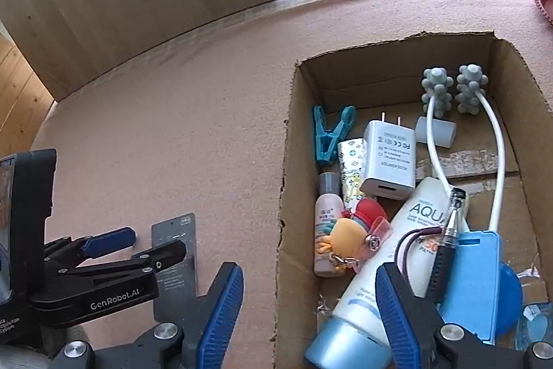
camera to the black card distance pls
246 mm
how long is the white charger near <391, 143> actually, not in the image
51 mm
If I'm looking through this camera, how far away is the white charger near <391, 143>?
208 mm
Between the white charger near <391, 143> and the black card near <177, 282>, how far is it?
202 mm
